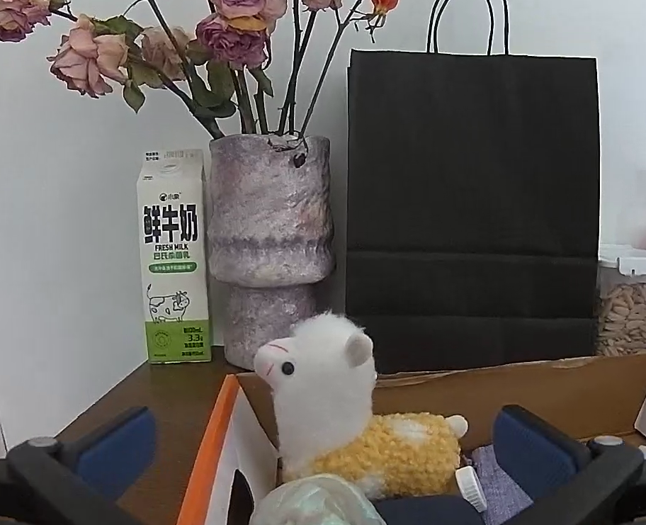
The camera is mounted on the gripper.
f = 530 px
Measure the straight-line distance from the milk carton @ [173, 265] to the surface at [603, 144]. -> They're about 519 millimeters apart.
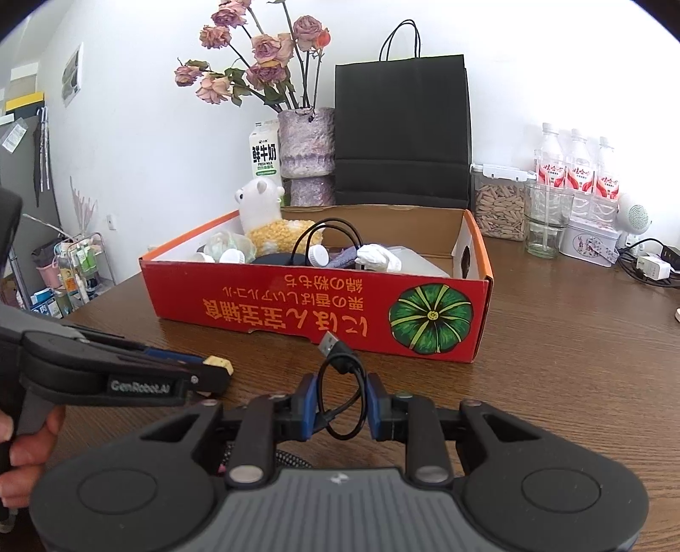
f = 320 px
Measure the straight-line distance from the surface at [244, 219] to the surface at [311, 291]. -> They're about 221 millimeters apart.
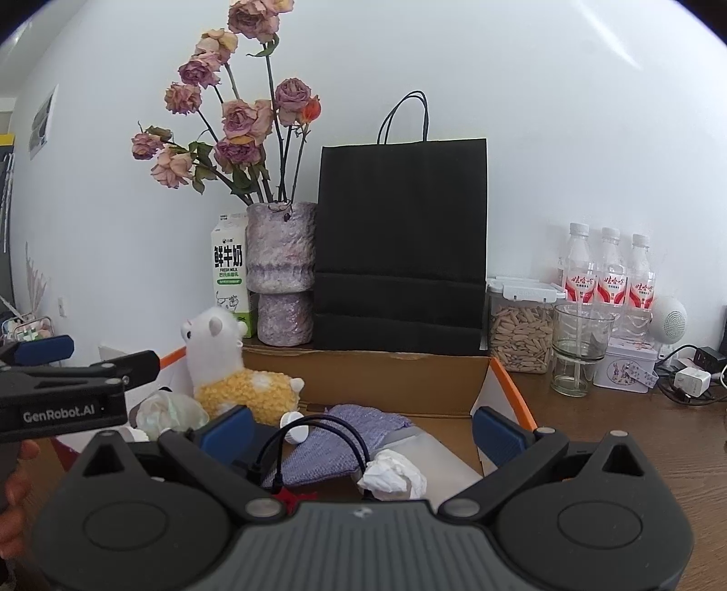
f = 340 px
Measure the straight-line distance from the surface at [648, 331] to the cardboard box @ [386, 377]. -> They're about 460 millimeters apart.
